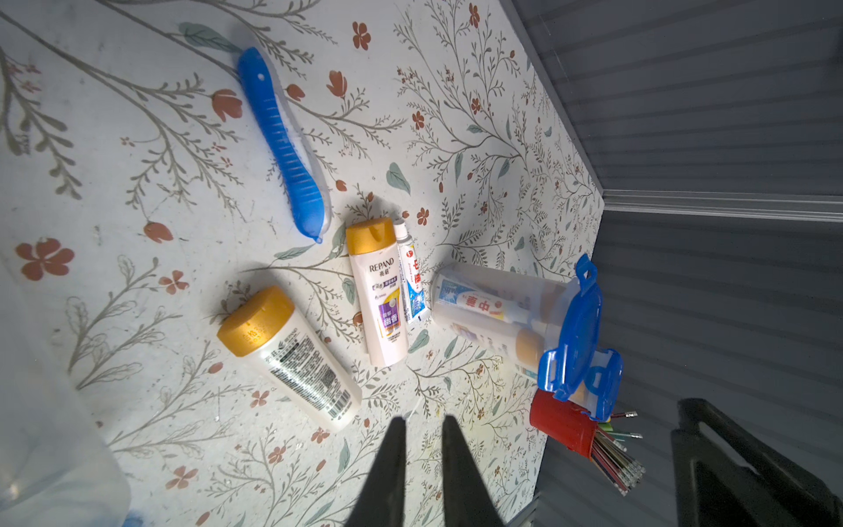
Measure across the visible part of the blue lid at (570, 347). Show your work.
True size: about 8.3 cm
Edge pixels: (554, 392), (596, 279)
Apparent size = sqrt((596 - 554)^2 + (392 - 279)^2) = 121 px
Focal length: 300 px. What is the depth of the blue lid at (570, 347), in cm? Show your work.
Distance from the camera = focal length * true size / apparent size = 300 * 8.3 / 121 = 20.6 cm
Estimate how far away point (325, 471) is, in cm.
25.7
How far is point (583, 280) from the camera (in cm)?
20.7
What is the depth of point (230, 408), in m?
0.193
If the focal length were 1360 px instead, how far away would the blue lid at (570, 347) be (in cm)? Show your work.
Distance from the camera = focal length * true size / apparent size = 1360 * 8.3 / 121 = 93.3 cm
